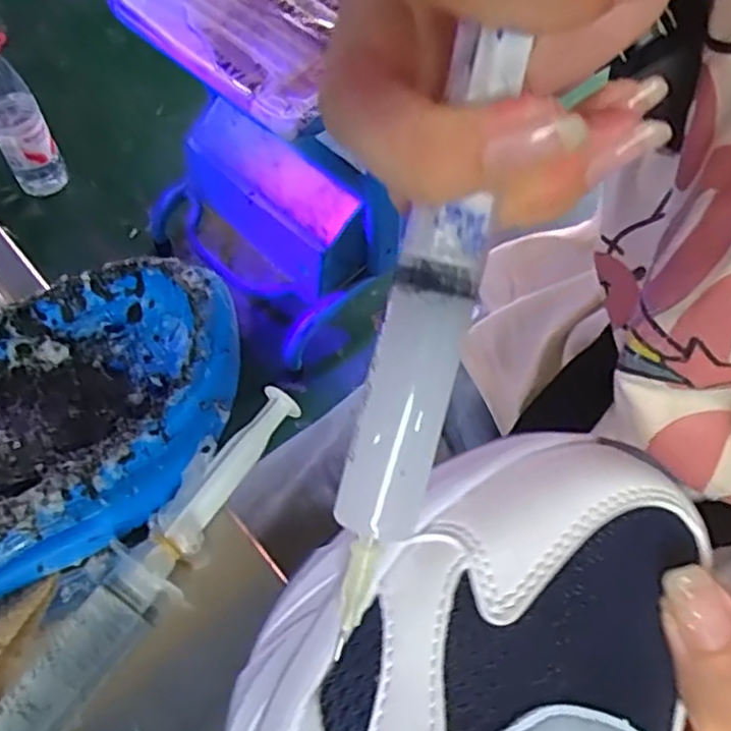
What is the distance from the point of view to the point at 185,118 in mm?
1446

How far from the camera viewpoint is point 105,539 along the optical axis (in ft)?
0.770

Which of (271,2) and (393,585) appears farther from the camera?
(271,2)

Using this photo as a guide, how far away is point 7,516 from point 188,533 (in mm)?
57

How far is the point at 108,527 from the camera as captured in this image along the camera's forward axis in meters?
0.232

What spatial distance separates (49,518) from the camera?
0.689ft

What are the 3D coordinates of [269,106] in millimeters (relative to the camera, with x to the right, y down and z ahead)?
(-108, -289, 782)

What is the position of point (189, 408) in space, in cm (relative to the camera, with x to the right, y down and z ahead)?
(-5.8, 1.4, 22.9)

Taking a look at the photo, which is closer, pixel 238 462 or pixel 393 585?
pixel 393 585

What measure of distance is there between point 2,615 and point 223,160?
968 millimetres

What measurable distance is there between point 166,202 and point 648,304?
1.168 meters

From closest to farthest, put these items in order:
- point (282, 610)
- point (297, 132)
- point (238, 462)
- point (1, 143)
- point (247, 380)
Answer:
1. point (282, 610)
2. point (238, 462)
3. point (297, 132)
4. point (247, 380)
5. point (1, 143)

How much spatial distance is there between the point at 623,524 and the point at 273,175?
0.972 meters

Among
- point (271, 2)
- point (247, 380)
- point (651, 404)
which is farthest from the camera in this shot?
point (247, 380)

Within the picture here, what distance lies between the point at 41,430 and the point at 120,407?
2.6cm

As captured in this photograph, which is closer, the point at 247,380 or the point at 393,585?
the point at 393,585

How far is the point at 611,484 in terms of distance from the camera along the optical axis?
161 millimetres

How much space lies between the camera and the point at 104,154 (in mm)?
1405

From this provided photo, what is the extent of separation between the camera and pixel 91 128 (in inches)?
55.98

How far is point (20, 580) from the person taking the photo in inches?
8.91

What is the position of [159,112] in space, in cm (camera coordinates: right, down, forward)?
(-42.9, -52.6, 144.2)

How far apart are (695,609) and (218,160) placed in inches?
41.63

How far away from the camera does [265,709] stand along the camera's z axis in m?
0.147
